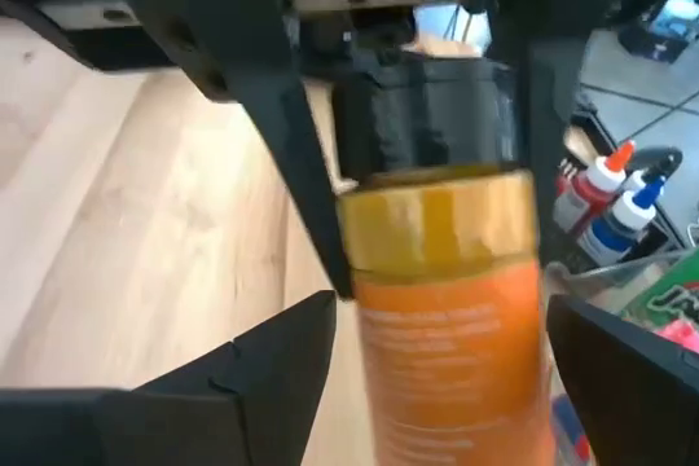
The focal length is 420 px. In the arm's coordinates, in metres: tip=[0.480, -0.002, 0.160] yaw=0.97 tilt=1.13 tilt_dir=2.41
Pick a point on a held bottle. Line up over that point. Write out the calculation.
Held bottle: at (445, 298)
Going straight down, the gripper lands at: (452, 306)
Gap right in the picture: about -0.008 m
Gap up in the picture: about -0.011 m
Picture right, in the arm's axes = (cos(yaw), sin(yaw)) = (cos(0.97), sin(0.97)) = (0.565, 0.825)
Picture up, in the arm's axes = (-sin(yaw), cos(yaw)) = (-0.825, 0.565)
Move = gap right * picture right + gap up * picture up = -0.008 * (0.565, 0.825) + (-0.011) * (-0.825, 0.565) = (0.005, -0.013) m
Goal = tip + move = (0.480, -0.002) + (0.005, -0.013) = (0.485, -0.015) m
Distance to move = sqrt(0.005^2 + (-0.013)^2) = 0.014 m
Already lined up (within 0.02 m)? 0.014 < 0.02, so yes
